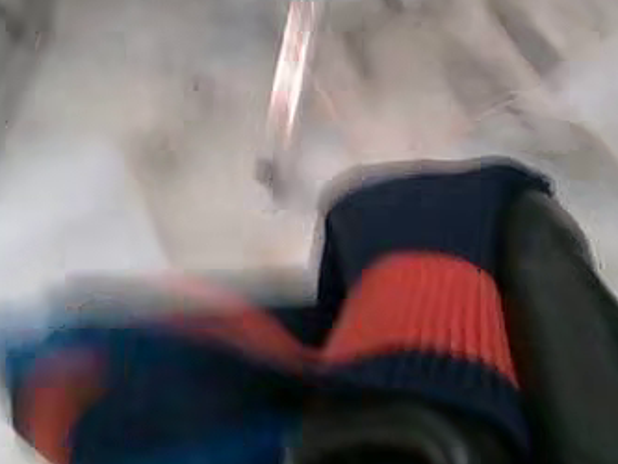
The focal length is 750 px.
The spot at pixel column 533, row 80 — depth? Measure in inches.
45.8 in

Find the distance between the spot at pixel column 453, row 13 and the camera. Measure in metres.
1.255 m

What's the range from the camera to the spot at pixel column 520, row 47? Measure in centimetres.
120.8 cm

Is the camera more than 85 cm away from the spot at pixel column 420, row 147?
Yes

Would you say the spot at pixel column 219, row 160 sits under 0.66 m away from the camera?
No

